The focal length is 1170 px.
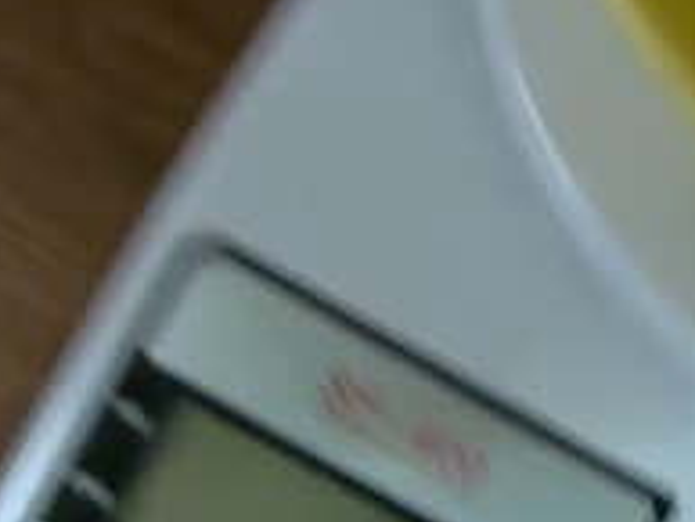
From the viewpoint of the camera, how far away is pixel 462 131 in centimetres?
14.9

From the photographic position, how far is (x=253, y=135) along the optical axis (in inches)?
6.07

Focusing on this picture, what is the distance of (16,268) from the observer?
0.179 metres

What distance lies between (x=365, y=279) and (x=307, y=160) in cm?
1.6

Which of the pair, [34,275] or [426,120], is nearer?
[426,120]

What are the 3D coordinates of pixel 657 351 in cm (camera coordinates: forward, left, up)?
(14.1, -3.8, -1.1)

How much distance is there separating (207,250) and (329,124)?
0.071 feet

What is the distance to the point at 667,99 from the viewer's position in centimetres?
13.0

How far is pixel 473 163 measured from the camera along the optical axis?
0.148m

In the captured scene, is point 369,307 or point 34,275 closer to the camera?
point 369,307

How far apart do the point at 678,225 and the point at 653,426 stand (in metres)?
0.027

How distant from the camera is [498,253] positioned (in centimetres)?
14.6

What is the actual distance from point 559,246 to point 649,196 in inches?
0.65

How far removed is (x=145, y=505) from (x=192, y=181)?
40mm

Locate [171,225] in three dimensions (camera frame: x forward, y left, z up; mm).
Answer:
(155, 20, 4)

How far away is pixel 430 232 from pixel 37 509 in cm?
5.9

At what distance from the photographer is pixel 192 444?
15.3cm

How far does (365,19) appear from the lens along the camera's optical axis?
0.154 meters

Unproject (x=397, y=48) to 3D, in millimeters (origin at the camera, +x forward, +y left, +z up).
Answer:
(152, -7, 26)

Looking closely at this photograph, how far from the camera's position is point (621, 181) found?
0.133m
